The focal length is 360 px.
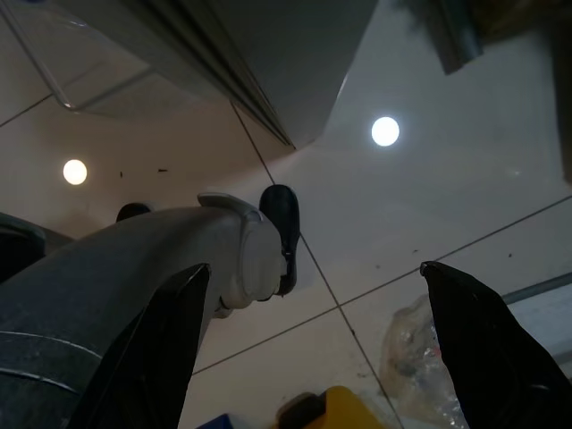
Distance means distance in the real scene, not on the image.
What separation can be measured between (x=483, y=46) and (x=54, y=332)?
2.099ft

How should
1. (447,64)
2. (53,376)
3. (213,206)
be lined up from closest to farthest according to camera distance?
(53,376) → (213,206) → (447,64)

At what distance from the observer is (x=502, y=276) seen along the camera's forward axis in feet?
1.931

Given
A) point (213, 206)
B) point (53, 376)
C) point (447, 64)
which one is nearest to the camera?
point (53, 376)

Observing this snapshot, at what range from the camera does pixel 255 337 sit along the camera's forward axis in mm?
654

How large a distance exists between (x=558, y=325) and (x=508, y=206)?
205 mm

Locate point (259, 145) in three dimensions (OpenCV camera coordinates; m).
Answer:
(-0.045, -0.112, 0.618)

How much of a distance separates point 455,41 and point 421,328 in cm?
46.0

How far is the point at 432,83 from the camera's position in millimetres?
564

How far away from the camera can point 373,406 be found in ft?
2.085

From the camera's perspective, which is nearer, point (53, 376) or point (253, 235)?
point (53, 376)

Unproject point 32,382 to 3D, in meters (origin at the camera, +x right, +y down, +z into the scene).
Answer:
(-0.069, 0.047, 0.099)

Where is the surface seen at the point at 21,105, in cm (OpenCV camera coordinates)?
(-46.9, -18.7, 64.1)

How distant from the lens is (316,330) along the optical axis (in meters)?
0.642

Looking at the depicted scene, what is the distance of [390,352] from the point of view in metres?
0.631

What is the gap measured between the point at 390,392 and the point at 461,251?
10.96 inches

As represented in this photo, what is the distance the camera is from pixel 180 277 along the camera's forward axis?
104 mm

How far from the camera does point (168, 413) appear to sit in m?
0.080

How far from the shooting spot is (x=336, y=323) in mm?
638

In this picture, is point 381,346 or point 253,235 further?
point 381,346

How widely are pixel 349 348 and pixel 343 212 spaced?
241mm

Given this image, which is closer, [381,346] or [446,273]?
[446,273]
